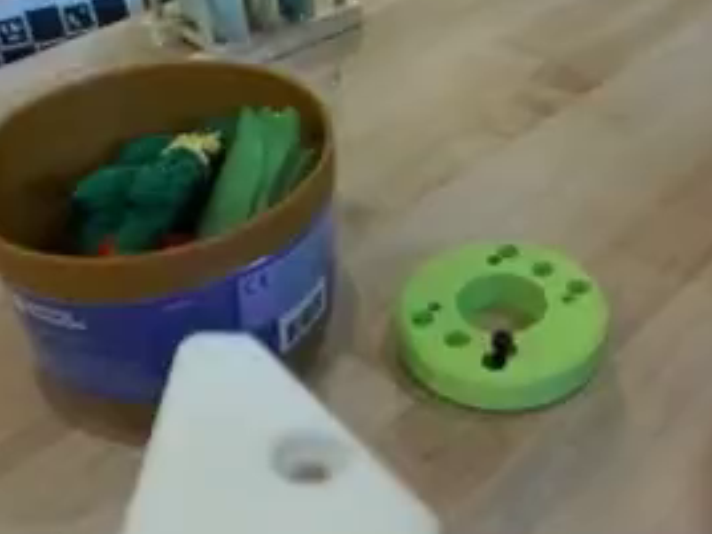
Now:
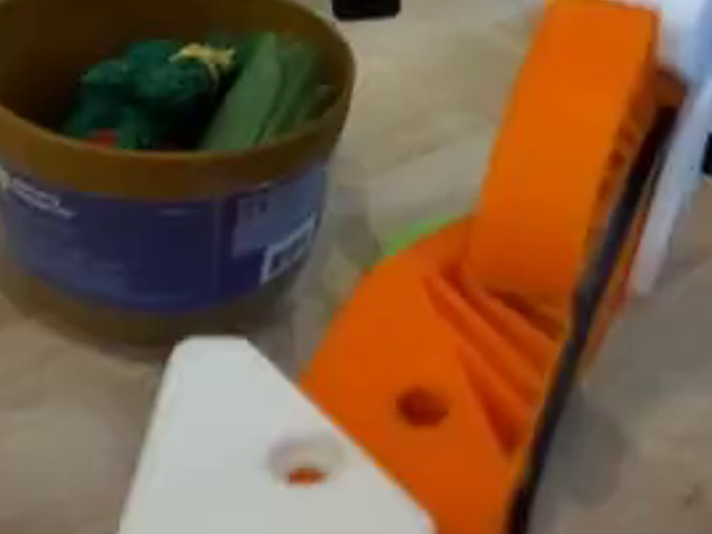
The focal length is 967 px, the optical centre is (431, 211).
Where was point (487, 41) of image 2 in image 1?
[490, 59]
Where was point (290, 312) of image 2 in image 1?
[324, 372]
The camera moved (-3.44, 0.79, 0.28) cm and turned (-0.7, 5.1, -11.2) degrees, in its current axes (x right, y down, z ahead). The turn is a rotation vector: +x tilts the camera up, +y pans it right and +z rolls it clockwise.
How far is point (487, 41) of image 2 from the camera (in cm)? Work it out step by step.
Match in image 1: (490, 59)
Lens distortion: small
Corrected for the turn = (490, 59) rotated by (0.7, -5.1, 11.2) degrees = (434, 53)
Disparity in x = 434 - 487 = -53 px
Pixels from centre = 434 - 431 = 3 px
Depth = (focal length * move right - pixels from centre * move ahead) / disparity = (967 * (-3.44) - 3 * 0.28) / (-53) = (-3326.48 - 0.84) / (-53) = -3327.32 / (-53) = 62.8 cm
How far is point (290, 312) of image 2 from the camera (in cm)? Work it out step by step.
Match in image 1: (324, 372)
Lens distortion: small
Corrected for the turn = (324, 372) rotated by (0.7, -5.1, 11.2) degrees = (208, 330)
Disparity in x = 208 - 290 = -82 px
Pixels from centre = 208 - 431 = -223 px
Depth = (focal length * move right - pixels from centre * move ahead) / disparity = (967 * (-3.44) - (-223) * 0.28) / (-82) = (-3326.48 - (-62.44)) / (-82) = -3264.04 / (-82) = 39.8 cm
